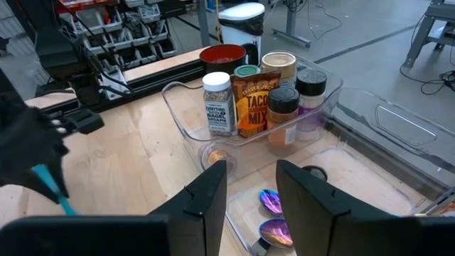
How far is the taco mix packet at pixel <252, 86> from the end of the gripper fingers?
About 0.260 metres
